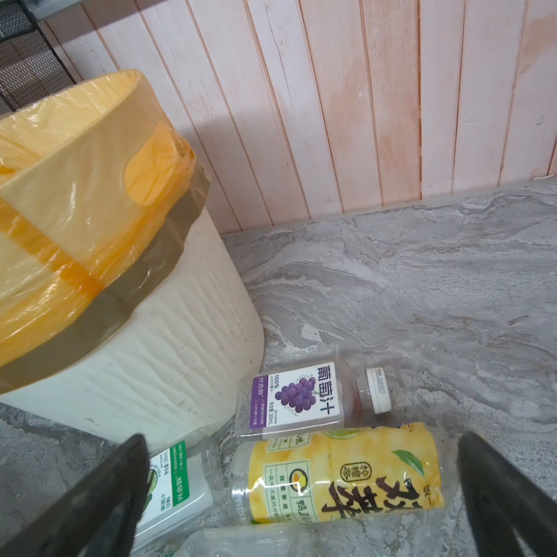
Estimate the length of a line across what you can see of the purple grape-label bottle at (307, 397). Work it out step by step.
Real size ~ 15.6 cm
Edges: (236, 408), (387, 386)
Size in the image = sqrt((387 - 236)**2 + (408 - 386)**2) = 153 px
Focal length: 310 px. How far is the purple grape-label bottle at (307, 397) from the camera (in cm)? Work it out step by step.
Distance = focal length * real size / size in the image = 310 * 15.6 / 153 = 31.6 cm
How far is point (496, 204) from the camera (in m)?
0.458
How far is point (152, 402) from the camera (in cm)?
27.6
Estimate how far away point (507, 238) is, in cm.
41.4
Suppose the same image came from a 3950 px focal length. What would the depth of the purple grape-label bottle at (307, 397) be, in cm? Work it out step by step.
Distance = focal length * real size / size in the image = 3950 * 15.6 / 153 = 402.7 cm
